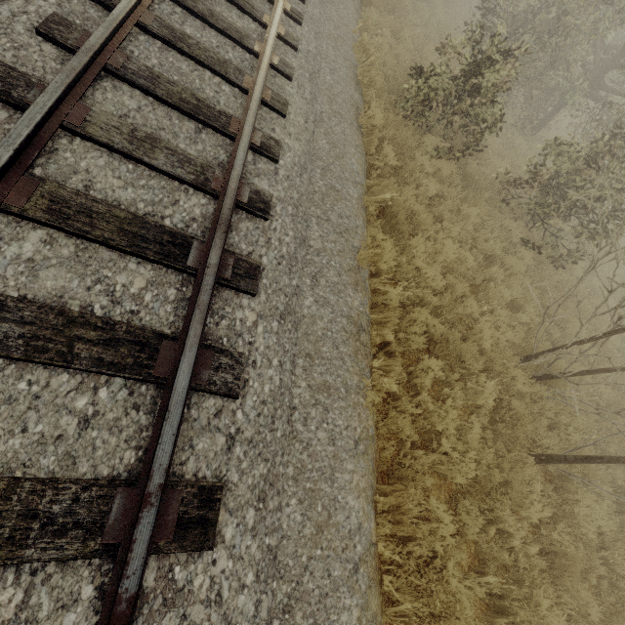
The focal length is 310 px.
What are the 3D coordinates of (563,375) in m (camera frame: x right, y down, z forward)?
(4.05, 1.01, 5.03)

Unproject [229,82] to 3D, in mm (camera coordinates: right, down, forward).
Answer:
(-1098, -3024, 4109)

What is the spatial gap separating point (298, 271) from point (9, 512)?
9.44 ft

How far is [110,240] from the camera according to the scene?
8.20ft

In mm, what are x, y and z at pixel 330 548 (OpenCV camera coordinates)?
(153, 2002, 2652)

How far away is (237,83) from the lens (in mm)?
4129

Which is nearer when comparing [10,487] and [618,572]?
[10,487]

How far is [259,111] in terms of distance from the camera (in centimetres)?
423

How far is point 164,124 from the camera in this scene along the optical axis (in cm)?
330

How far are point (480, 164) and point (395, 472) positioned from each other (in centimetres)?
985

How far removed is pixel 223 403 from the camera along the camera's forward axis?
2.51 metres

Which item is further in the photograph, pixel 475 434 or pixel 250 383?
pixel 475 434

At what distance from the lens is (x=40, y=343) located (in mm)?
2018

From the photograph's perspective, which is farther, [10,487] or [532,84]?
[532,84]

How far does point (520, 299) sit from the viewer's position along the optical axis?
693 centimetres

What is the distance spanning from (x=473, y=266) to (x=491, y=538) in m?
4.85

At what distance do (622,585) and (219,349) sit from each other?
7353mm

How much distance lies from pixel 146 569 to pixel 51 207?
260cm

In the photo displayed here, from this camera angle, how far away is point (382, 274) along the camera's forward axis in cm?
520

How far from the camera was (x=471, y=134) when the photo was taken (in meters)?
7.65

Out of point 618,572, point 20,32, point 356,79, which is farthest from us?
point 356,79

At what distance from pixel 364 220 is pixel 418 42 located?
34.9 ft

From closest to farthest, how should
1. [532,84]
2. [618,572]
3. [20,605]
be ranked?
1. [20,605]
2. [618,572]
3. [532,84]
